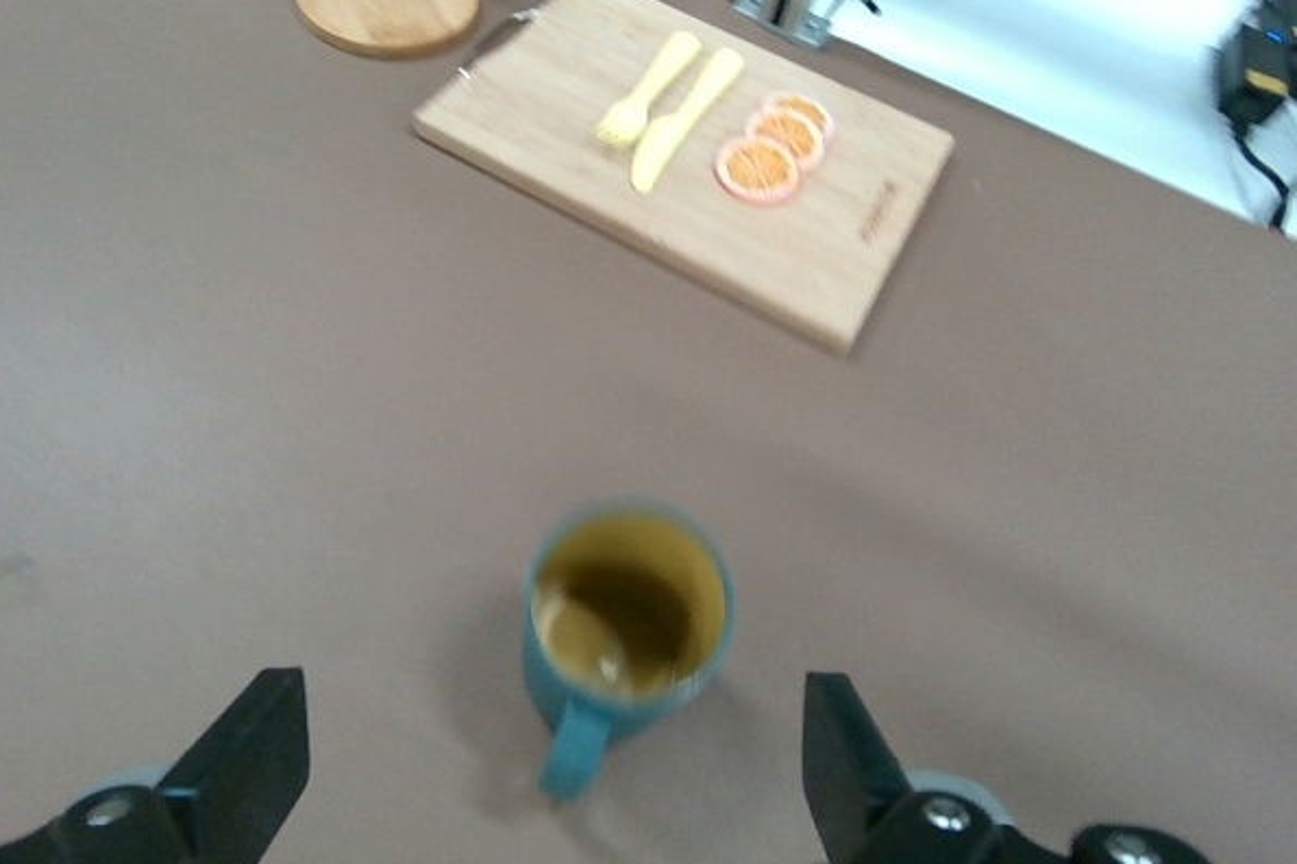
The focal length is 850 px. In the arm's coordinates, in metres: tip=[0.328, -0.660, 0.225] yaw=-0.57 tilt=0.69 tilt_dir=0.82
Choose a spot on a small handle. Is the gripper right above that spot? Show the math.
Small handle: pixel (584, 730)
Spot straight below the gripper: (510, 849)
Offset right in the image ≈ 0.025 m
Offset up in the image ≈ 0.035 m
Image right, in the arm's axes = (cos(yaw), sin(yaw)) = (cos(-0.57), sin(-0.57)) = (0.842, -0.540)
Image up, in the arm's axes = (-sin(yaw), cos(yaw)) = (0.540, 0.842)
Move = offset right × image right + offset up × image up = 0.025 × (0.842, -0.540) + 0.035 × (0.540, 0.842) = (0.040, 0.016) m
New position = tip + move = (0.328, -0.660) + (0.040, 0.016) = (0.368, -0.644) m
Distance to move = √(0.040² + 0.016²) = 0.043 m
Lined up (within 0.02 m)? 0.043 ≥ 0.02, so no
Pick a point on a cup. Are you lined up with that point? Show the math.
Cup: pixel (612, 632)
Spot straight below the gripper: (510, 849)
Offset right in the image ≈ 0.045 m
Offset up in the image ≈ 0.092 m
Image right, in the arm's axes = (cos(yaw), sin(yaw)) = (cos(-0.57), sin(-0.57)) = (0.842, -0.540)
Image up, in the arm's axes = (-sin(yaw), cos(yaw)) = (0.540, 0.842)
Move = offset right × image right + offset up × image up = 0.045 × (0.842, -0.540) + 0.092 × (0.540, 0.842) = (0.088, 0.053) m
New position = tip + move = (0.328, -0.660) + (0.088, 0.053) = (0.416, -0.607) m
Distance to move = √(0.088² + 0.053²) = 0.103 m
Lined up (within 0.02 m)? 0.103 ≥ 0.02, so no
